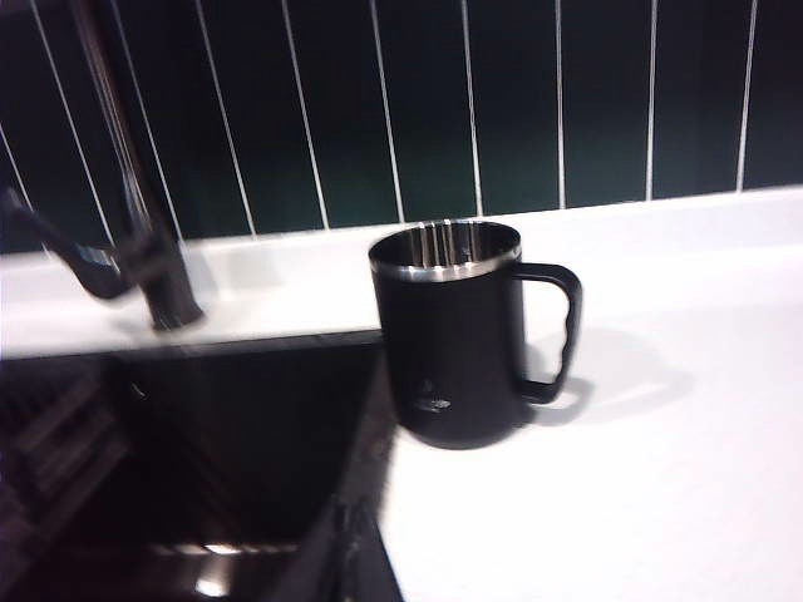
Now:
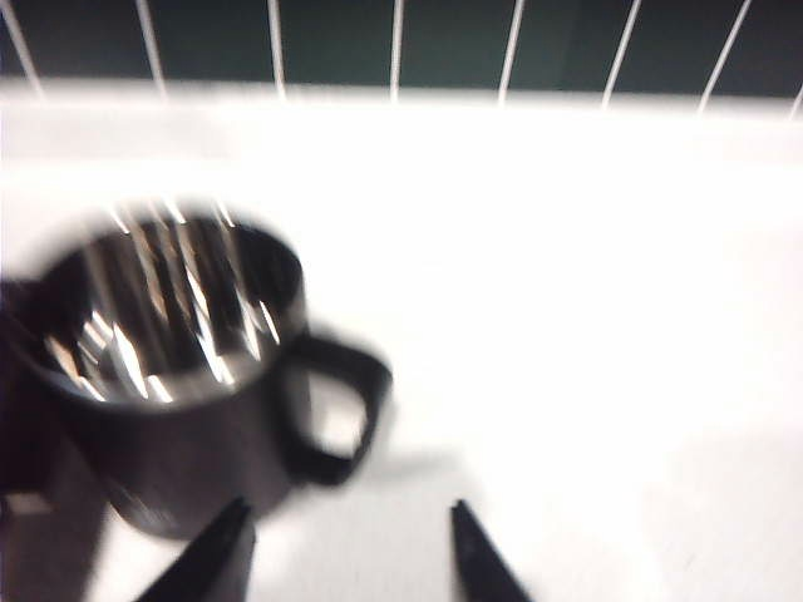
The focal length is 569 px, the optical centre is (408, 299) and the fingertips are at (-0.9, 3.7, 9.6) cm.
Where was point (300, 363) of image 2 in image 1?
[517, 280]
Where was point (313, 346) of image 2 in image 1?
[524, 266]
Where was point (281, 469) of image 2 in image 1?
[507, 384]
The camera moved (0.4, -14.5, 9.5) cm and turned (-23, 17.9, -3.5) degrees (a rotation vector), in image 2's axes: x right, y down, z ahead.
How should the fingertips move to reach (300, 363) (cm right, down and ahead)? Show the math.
In image 1: (517, 280)
Lens distortion: small
With the camera's turn undone = (517, 280) rotated by (23, -17.9, 3.5) degrees = (346, 36)
Shift in y = 36 - 363 = -327 px
Pixels from centre = 36 - 299 = -263 px
Depth = (focal length * move down - pixels from centre * move ahead) / shift = (569 * (-14.5) - (-263) * 9.5) / (-327) = (-8250.5 - (-2498.5)) / (-327) = -5752 / (-327) = 17.6 cm
Right of the camera = (x - centre x) * depth / focal length = (300 - 408) * 17.6 / 569 = -3.3 cm
Down from the camera = (y - centre y) * depth / focal length = (363 - 299) * 17.6 / 569 = 2.0 cm
Offset = (right, down, depth) - fingertips = (-3.3, 2.0, 17.6) - (-0.9, 3.7, 9.6) = (-2.4, -1.7, 8.0) cm
Is that point where the fingertips would close? no
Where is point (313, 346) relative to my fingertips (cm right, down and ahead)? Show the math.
In image 1: (524, 266)
Lens distortion: small
With the camera's turn undone = (524, 266) rotated by (23, -17.9, 3.5) degrees = (354, 21)
Shift in y = 21 - 346 = -325 px
Pixels from centre = 21 - 299 = -278 px
Depth = (focal length * move down - pixels from centre * move ahead) / shift = (569 * (-14.5) - (-278) * 9.5) / (-325) = (-8250.5 - (-2641)) / (-325) = -5609.5 / (-325) = 17.3 cm
Right of the camera = (x - centre x) * depth / focal length = (313 - 408) * 17.3 / 569 = -2.9 cm
Down from the camera = (y - centre y) * depth / focal length = (346 - 299) * 17.3 / 569 = 1.4 cm
Offset = (right, down, depth) - fingertips = (-2.9, 1.4, 17.3) - (-0.9, 3.7, 9.6) = (-2.0, -2.3, 7.7) cm
Is that point where the fingertips would close? no
